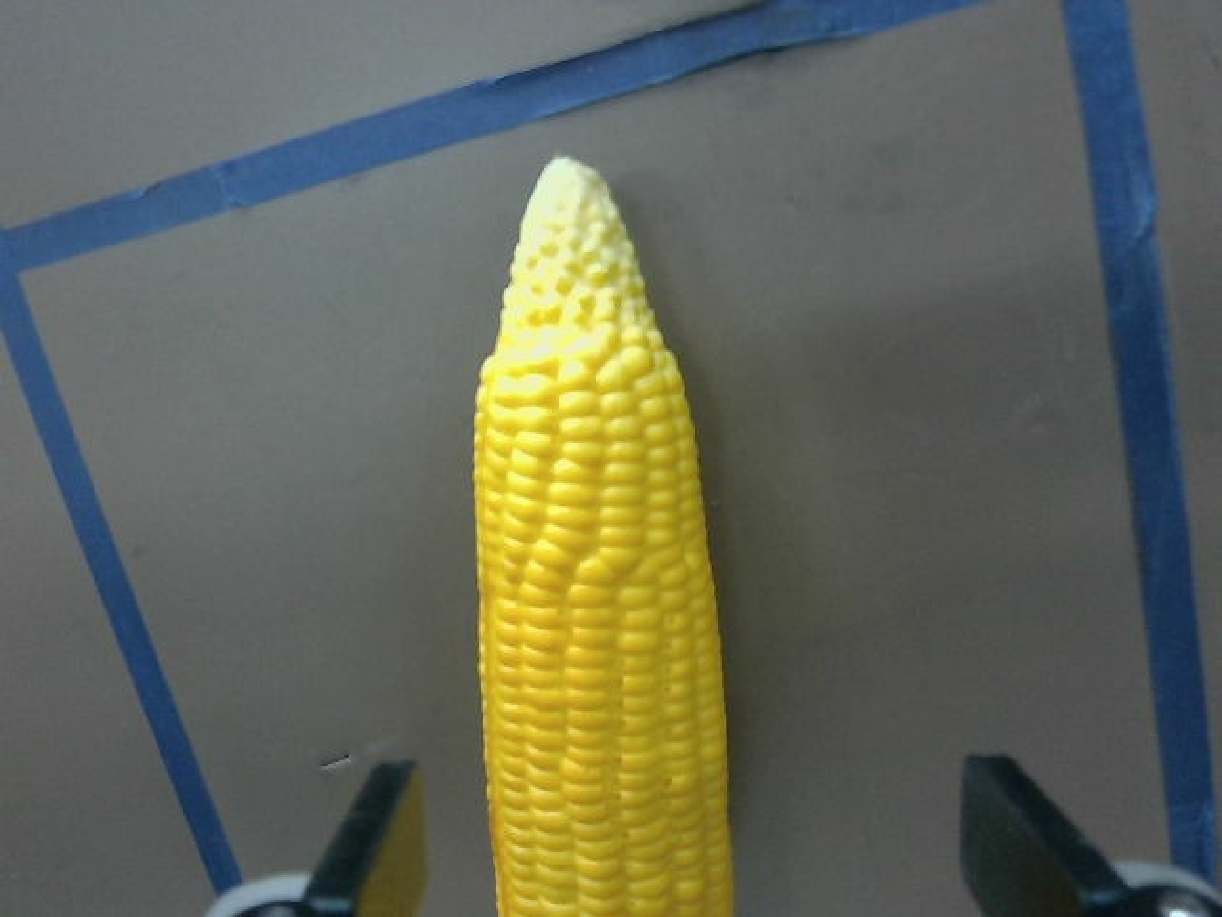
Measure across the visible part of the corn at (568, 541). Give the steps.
Physical size ≈ 4.2 cm
Opposite edges: (478, 547), (705, 533)
Size in the image = √((705 − 478)² + (547 − 533)²) = 227 px
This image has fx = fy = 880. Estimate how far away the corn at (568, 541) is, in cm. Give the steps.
Depth = focal length × physical size / size in the image = 880 × 4.2 / 227 = 16.3 cm
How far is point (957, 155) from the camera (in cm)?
16.5
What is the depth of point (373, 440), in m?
0.199
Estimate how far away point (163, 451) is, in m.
0.209
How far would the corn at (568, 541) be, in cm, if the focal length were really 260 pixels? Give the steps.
Depth = focal length × physical size / size in the image = 260 × 4.2 / 227 = 4.8 cm
